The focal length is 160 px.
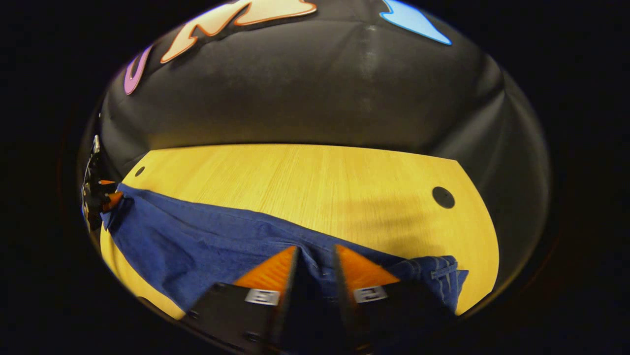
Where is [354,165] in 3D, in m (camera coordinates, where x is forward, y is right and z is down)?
(0.275, 0.070, -0.032)

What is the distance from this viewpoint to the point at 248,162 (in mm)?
280

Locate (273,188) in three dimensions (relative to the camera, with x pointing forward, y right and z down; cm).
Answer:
(23.1, -6.3, 1.1)

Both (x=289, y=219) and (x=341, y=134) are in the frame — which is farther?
(x=341, y=134)

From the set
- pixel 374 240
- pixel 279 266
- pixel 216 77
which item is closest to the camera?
pixel 279 266

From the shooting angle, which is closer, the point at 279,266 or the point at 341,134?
the point at 279,266

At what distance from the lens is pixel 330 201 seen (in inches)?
8.37

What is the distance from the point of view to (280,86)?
0.802 ft

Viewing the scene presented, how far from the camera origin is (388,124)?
11.81 inches

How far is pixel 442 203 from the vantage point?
20.2 cm

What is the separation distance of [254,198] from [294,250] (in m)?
0.118

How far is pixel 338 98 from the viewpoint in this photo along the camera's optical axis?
26.4cm

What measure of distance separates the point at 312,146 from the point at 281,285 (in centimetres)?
29.4

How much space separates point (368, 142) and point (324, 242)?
27.7 cm

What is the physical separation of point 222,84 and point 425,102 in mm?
443

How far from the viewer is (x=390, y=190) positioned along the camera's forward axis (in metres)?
0.228

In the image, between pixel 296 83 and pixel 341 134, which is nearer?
pixel 296 83

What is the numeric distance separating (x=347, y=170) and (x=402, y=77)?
0.252 meters

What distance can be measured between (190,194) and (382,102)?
41.6cm

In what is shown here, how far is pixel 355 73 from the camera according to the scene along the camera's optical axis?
221 millimetres

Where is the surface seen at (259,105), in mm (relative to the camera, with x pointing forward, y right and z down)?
(273, -114, -176)

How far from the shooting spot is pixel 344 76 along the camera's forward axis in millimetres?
228

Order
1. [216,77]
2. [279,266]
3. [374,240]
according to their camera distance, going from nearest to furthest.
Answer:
[279,266] < [374,240] < [216,77]
